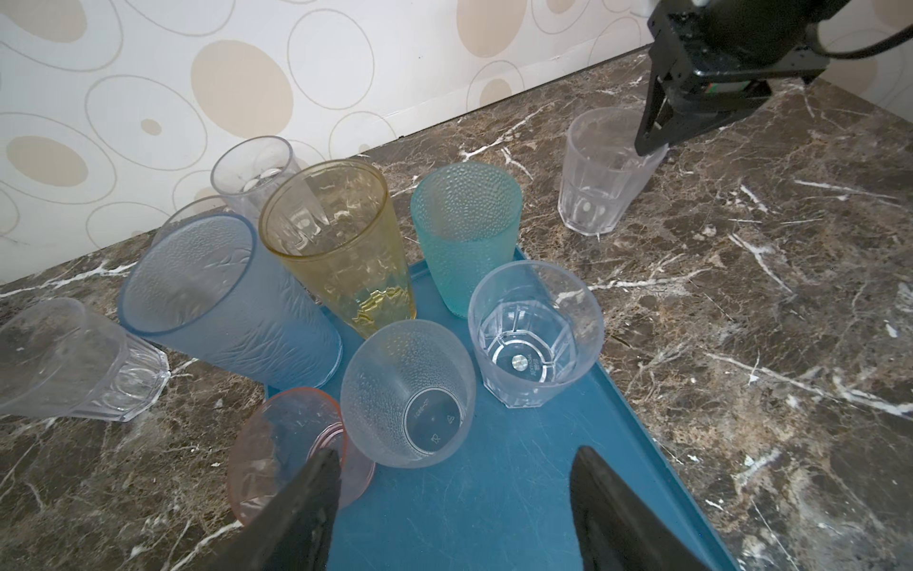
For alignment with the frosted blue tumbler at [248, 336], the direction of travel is left.
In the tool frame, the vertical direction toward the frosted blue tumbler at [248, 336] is down.
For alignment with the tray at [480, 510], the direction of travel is right.
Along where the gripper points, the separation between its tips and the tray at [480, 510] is 7.7 centimetres.
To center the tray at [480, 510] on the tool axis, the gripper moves 2.1 centimetres to the right and 15.0 centimetres down.
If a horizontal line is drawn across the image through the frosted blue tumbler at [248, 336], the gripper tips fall below it.
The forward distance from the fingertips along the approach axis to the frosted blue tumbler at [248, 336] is 10.5 centimetres.
